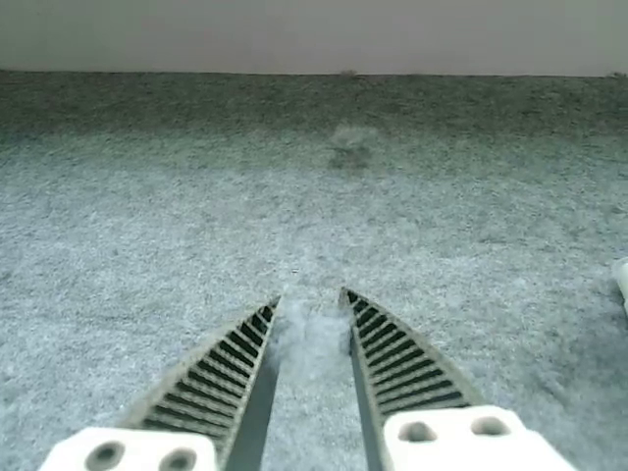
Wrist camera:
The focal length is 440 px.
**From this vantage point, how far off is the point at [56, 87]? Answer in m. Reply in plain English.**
The camera sees the point at [56, 87] at a depth of 0.442 m.

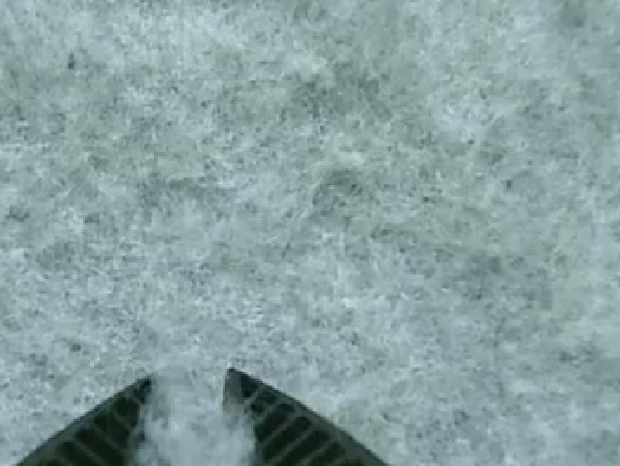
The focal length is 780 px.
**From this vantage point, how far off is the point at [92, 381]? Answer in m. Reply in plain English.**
The camera sees the point at [92, 381] at a depth of 0.131 m.

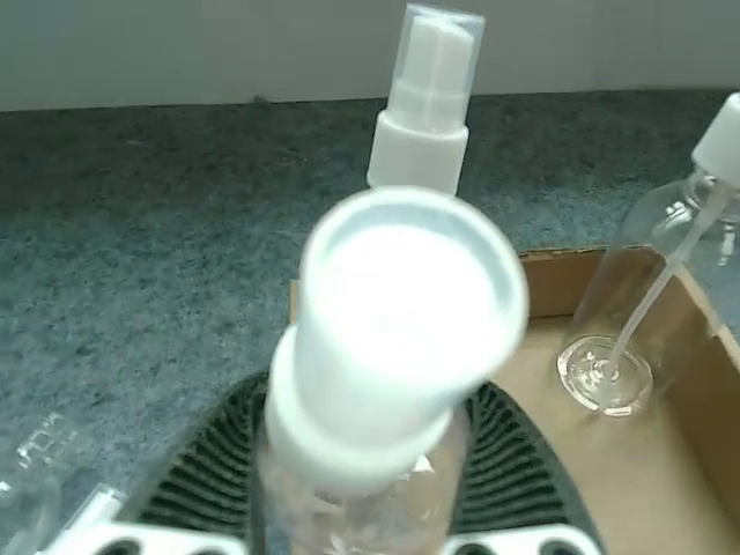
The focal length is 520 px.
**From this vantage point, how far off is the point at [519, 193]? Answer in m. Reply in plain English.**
The camera sees the point at [519, 193] at a depth of 0.292 m.

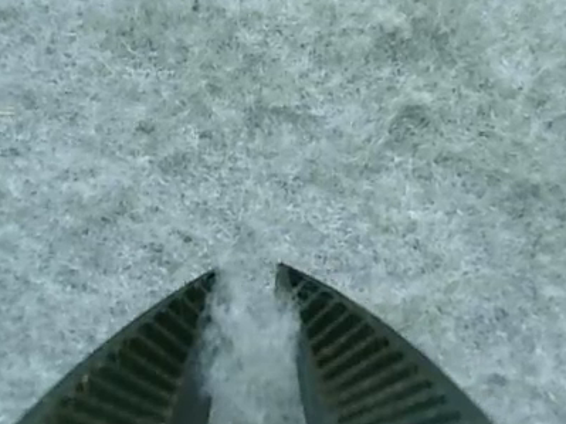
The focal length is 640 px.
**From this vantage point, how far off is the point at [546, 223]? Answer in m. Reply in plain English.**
The camera sees the point at [546, 223] at a depth of 0.135 m.

